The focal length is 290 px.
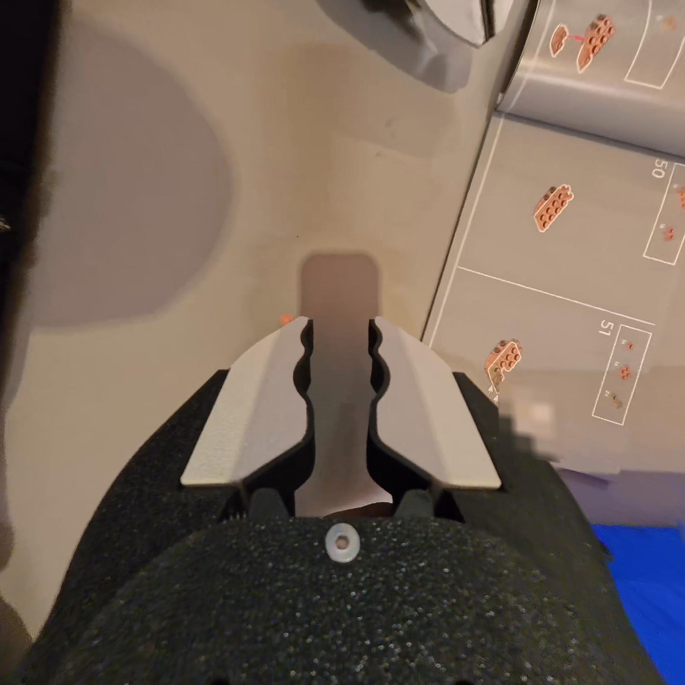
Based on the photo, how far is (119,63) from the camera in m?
0.18

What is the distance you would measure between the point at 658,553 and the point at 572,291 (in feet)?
0.44

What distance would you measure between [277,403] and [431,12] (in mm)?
187

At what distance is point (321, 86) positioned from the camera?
17.9 centimetres

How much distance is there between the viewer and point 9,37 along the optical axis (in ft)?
0.52

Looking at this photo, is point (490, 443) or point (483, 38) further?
point (483, 38)

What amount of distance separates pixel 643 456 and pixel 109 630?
241mm

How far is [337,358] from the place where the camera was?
0.18 m

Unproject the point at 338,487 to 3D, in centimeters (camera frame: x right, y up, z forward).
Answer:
(-0.3, -8.8, 17.5)

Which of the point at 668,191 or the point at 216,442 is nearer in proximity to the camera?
the point at 216,442

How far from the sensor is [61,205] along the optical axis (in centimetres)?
18.4

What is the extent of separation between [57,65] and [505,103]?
27.6 centimetres

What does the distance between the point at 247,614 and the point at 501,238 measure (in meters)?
0.19

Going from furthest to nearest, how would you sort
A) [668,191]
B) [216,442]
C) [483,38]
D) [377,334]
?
[668,191]
[483,38]
[377,334]
[216,442]

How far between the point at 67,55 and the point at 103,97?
3.6 cm

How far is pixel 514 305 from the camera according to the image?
6.66 inches

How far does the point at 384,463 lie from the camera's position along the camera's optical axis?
0.07 m

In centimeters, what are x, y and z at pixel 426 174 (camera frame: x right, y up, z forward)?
(5.0, 10.1, 17.6)

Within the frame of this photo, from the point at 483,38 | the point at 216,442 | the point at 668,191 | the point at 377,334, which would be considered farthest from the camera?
the point at 668,191

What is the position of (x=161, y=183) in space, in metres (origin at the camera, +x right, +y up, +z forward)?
(-0.114, 0.100, 0.182)

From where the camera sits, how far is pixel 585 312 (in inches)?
6.59

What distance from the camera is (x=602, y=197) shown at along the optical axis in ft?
0.55
